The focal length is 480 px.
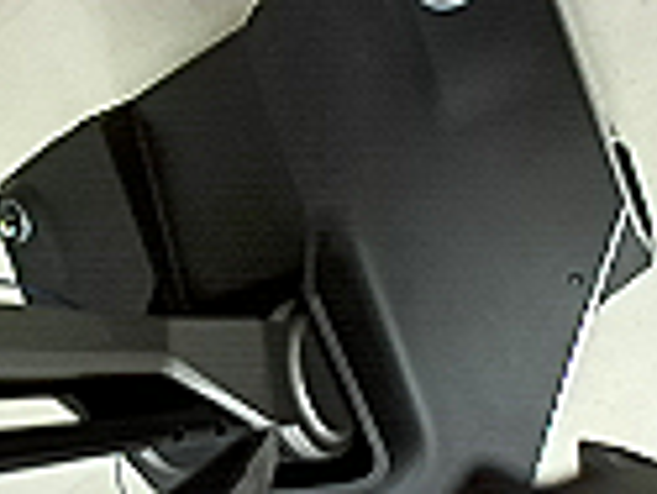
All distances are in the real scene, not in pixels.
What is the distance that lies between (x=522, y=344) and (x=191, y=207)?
348 millimetres

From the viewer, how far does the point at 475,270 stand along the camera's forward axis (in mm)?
349

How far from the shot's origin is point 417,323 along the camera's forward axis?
1.212 feet

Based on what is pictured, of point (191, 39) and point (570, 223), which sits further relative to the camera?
point (191, 39)

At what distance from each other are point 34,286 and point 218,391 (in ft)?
1.31

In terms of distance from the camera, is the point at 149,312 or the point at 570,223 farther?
the point at 149,312

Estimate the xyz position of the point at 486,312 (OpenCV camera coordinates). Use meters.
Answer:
(0.118, 0.049, 0.349)

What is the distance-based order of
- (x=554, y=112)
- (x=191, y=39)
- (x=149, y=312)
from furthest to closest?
(x=191, y=39) > (x=149, y=312) > (x=554, y=112)

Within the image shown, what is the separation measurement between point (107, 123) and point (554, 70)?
1.403 feet

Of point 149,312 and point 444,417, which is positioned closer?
point 444,417

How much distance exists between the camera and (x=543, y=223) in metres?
0.33

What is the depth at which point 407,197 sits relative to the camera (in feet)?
1.19

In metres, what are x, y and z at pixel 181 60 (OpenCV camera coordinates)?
(-0.229, -0.293, 0.755)

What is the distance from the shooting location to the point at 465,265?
35.2 cm

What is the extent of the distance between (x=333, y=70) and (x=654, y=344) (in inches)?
21.20

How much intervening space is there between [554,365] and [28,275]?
0.58 meters

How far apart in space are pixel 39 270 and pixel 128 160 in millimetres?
188

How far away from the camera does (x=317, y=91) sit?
38.1cm

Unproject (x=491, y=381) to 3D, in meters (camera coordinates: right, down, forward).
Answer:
(0.123, 0.102, 0.353)

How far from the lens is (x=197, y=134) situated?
495mm

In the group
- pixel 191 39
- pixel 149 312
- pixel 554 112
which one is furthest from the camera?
pixel 191 39

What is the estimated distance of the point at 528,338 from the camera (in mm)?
339

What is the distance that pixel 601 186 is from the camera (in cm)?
30.8
